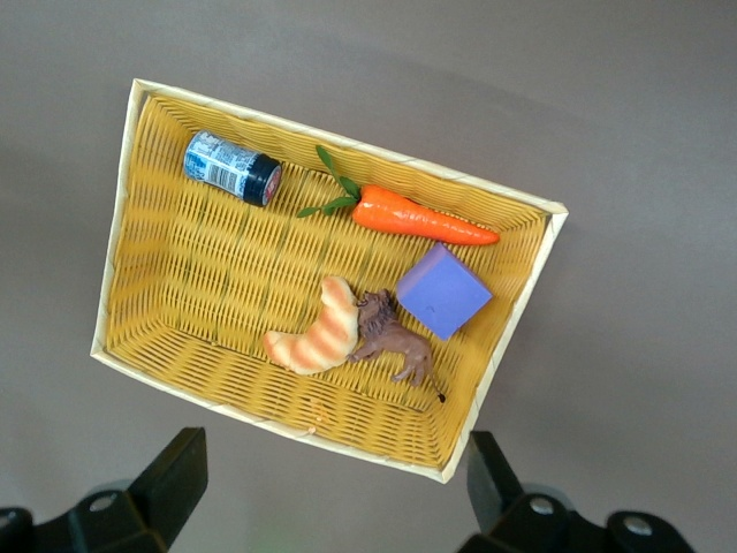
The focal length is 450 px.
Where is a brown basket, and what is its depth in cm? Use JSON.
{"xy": [209, 271], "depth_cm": 48.1}
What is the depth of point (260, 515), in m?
0.550
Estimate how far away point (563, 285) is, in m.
0.452
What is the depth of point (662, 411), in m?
0.472
